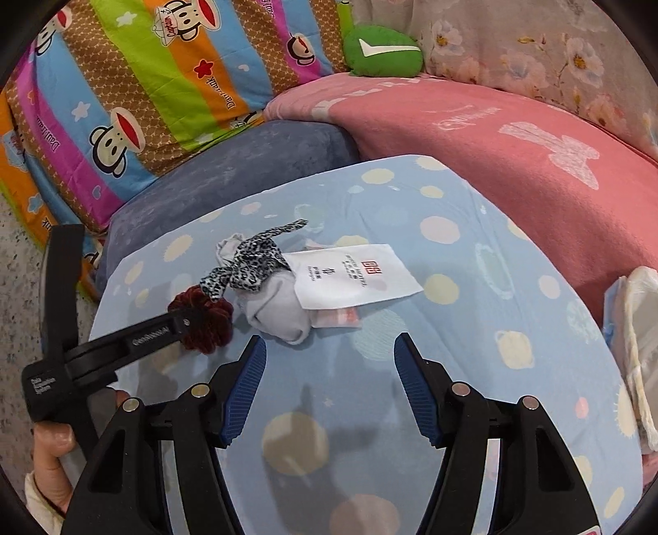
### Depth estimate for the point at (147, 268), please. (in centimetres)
34.6 centimetres

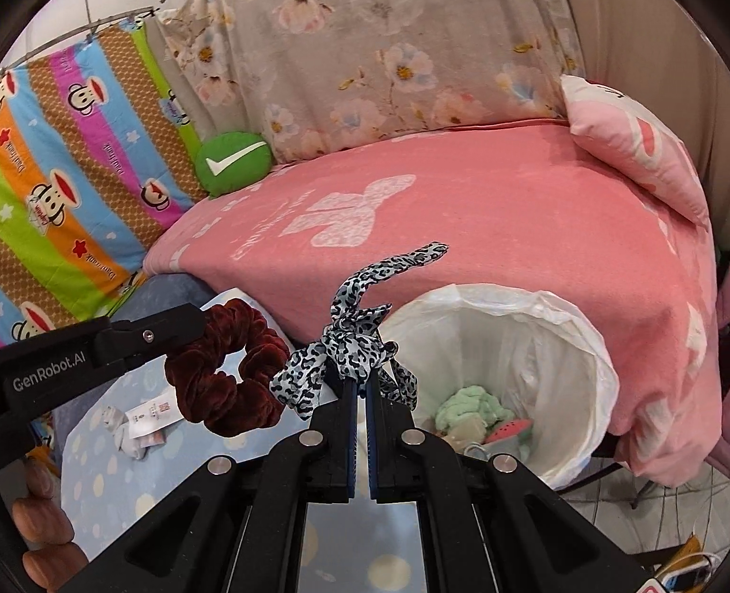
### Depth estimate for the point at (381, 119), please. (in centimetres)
88.0 centimetres

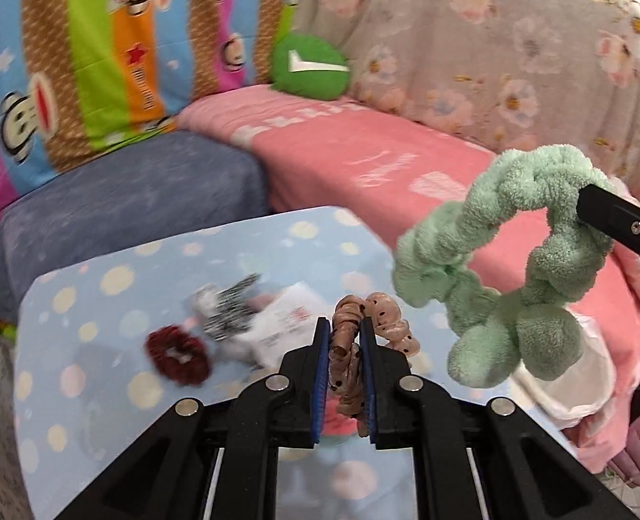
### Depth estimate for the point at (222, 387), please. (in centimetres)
30.7 centimetres

